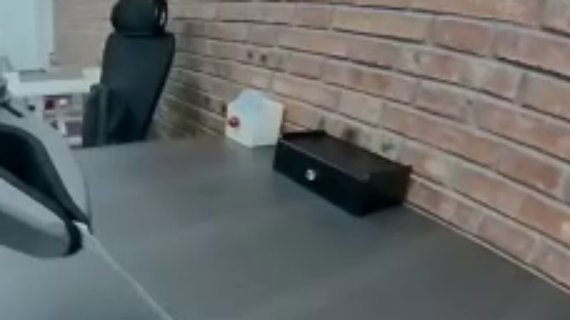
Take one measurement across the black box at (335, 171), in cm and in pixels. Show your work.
Real size ≈ 26.7 cm
Endpoints: (276, 147), (401, 199)
Size in pixels = sqrt((401 - 276)^2 + (199 - 147)^2) = 135 px
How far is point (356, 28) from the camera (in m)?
0.74
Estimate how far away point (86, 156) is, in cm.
79.0
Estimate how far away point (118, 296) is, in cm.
40.7
